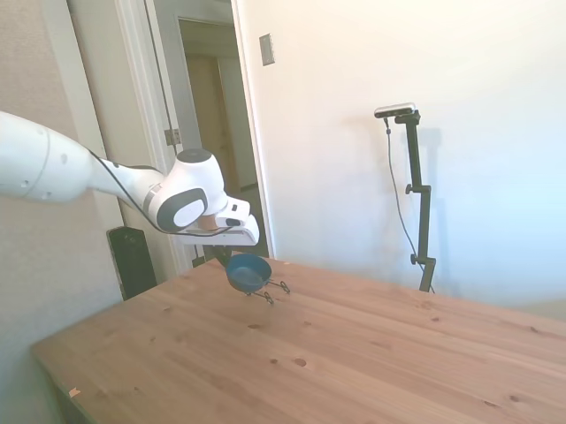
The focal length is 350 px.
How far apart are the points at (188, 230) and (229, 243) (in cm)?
10.0
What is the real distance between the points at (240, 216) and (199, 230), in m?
0.12
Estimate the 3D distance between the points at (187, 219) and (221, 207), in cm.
9.4
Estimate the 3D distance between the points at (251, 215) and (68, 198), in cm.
38.7
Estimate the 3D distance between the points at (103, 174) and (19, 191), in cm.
19.3
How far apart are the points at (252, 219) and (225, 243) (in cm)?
9.5
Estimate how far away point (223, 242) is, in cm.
83.3
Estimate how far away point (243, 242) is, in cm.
82.5
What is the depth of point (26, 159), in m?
0.44
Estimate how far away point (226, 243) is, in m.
0.83
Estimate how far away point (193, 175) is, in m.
0.67
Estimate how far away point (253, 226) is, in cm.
79.5
